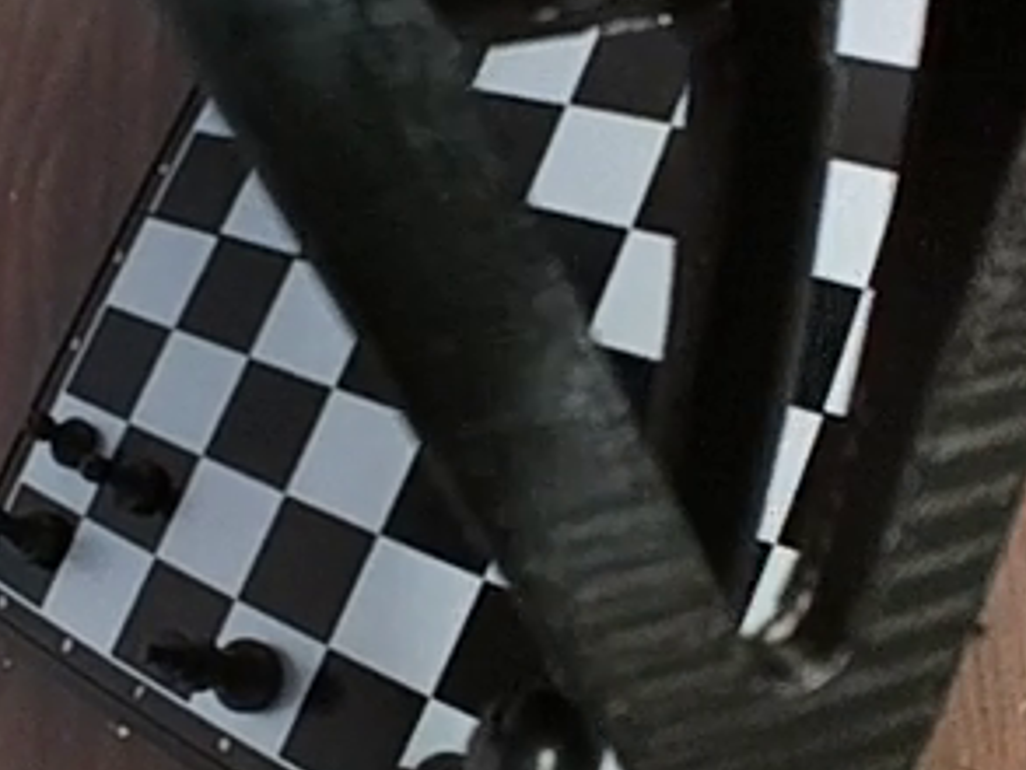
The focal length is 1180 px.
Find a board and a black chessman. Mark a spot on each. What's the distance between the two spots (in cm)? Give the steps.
Board: pixel (215, 362), depth ~ 34.2 cm
Black chessman: pixel (236, 673), depth ~ 29.0 cm
Offset across the image ~ 7.8 cm
Depth offset = 34.2 - 29.0 = 5.2 cm
Total distance = sqrt(offset across the image**2 + depth offset**2) = sqrt(7.8**2 + 5.2**2) = 9.4 cm
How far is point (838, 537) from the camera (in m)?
0.065
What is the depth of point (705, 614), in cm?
6.1
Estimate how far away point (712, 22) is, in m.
0.102
